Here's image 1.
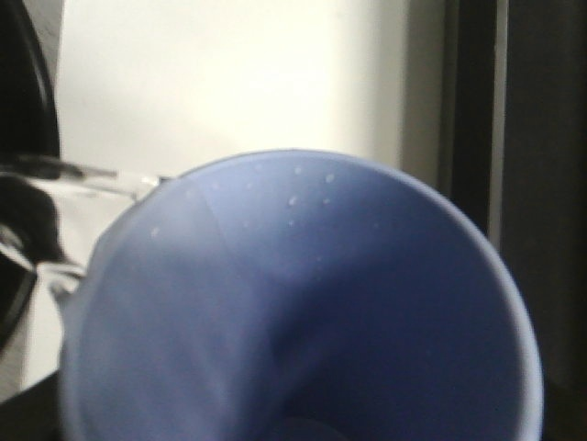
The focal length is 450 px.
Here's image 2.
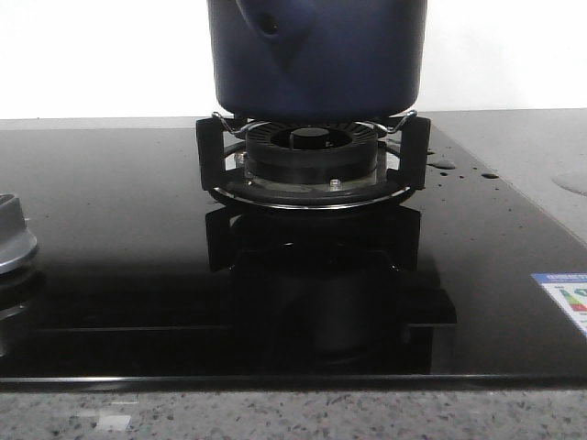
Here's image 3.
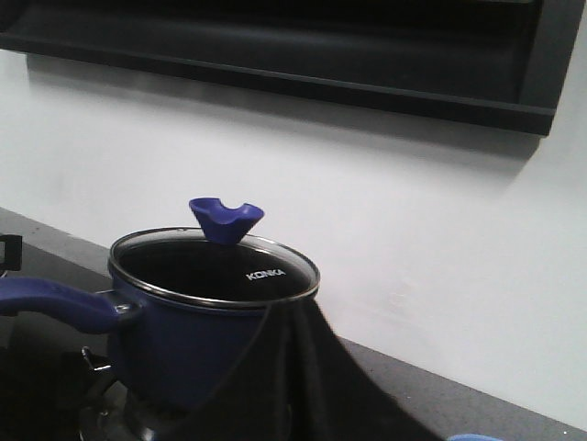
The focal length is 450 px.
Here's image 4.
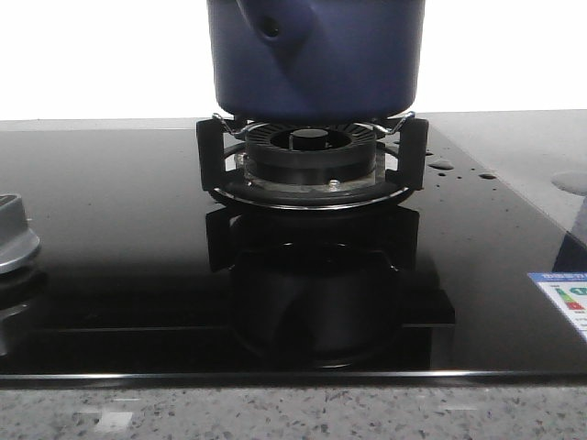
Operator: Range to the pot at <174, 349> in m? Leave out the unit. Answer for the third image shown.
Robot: 0.299
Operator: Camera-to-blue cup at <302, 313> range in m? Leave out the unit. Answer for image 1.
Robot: 0.131
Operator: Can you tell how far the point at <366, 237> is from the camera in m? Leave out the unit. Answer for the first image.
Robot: 0.109
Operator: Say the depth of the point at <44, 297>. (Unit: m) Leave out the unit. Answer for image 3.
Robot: 0.258
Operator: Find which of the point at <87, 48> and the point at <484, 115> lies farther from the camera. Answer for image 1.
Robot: point at <87, 48>
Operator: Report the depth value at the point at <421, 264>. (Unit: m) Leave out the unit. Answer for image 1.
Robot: 0.103
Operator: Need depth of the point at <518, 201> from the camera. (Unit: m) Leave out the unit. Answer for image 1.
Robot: 0.268
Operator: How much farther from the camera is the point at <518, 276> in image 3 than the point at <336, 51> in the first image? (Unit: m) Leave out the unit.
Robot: 0.185
